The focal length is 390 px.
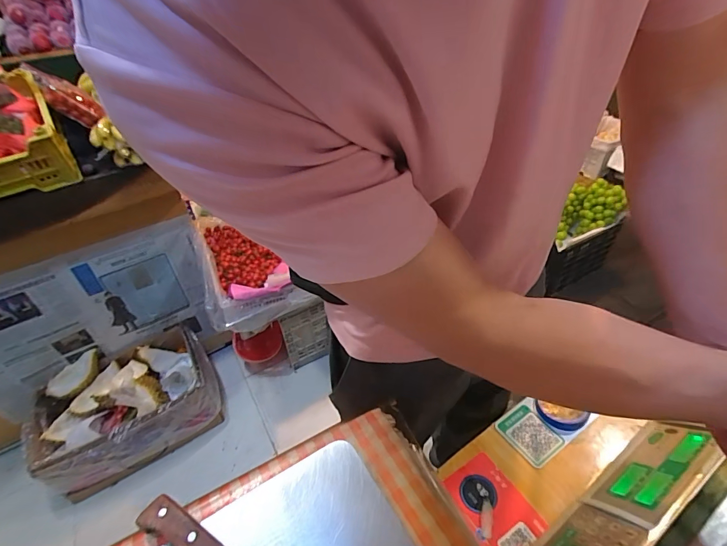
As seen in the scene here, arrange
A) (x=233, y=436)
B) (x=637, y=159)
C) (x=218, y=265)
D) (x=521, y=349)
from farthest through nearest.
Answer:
(x=233, y=436), (x=218, y=265), (x=637, y=159), (x=521, y=349)

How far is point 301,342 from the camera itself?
1.45m

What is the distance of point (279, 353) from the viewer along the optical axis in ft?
5.10

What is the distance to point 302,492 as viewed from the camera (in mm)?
414

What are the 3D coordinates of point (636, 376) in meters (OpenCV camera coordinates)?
(0.192, 0.073, 0.274)

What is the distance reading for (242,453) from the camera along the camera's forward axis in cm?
132.9

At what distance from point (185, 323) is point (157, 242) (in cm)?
36.5

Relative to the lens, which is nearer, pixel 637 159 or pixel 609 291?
pixel 637 159

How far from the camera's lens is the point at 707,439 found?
0.51m

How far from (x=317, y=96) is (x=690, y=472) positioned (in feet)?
2.00

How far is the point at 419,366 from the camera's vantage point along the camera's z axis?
544mm

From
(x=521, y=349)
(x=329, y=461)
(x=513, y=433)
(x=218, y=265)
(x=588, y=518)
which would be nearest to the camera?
(x=521, y=349)

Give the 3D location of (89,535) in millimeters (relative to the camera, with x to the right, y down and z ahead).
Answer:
(-828, 794, 1178)

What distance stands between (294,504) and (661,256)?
437 mm

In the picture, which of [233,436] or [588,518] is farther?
[233,436]

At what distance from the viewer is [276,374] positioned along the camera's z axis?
1.49 meters

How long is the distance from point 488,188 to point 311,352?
1.30m

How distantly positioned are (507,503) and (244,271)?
3.100 feet

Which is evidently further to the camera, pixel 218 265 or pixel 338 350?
pixel 218 265

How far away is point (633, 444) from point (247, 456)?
1145mm

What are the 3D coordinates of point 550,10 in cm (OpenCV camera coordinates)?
(10.6, -14.8, 22.0)

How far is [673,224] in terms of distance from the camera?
352 mm

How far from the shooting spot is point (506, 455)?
1.959 ft
